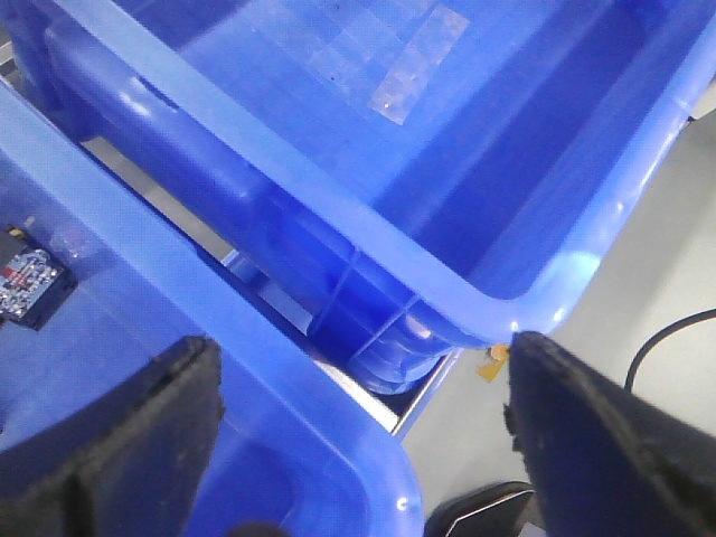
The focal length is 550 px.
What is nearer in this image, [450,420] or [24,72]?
[24,72]

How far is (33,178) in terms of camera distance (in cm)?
16.9

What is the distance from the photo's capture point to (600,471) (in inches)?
3.35

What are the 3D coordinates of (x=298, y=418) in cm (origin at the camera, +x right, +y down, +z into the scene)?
(-1.8, 5.1, 16.3)

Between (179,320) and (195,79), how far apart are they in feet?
0.28

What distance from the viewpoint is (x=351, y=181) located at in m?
0.38

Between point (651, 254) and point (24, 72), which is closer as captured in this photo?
point (24, 72)

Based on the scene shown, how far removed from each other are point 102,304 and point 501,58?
0.35 m

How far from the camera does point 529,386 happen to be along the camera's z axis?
10.8cm

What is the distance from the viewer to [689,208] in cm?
125.9

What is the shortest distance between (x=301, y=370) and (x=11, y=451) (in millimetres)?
99

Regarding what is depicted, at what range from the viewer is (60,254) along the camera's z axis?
0.876 ft

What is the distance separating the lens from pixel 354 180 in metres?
0.38

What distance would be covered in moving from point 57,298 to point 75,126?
0.10 m

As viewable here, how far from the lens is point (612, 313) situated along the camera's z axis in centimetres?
113.5

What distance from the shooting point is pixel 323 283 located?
252mm

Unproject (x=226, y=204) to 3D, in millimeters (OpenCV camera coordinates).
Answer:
(-51, -16, 211)

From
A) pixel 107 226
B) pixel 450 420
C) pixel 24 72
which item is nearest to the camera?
pixel 107 226

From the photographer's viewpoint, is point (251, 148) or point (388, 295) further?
point (388, 295)

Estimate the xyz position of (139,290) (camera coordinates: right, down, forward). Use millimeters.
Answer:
(-77, 15, 194)

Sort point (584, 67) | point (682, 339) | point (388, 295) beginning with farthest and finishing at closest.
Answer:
point (682, 339) > point (584, 67) > point (388, 295)

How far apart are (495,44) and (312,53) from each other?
158mm

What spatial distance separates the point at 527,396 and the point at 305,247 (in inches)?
5.50
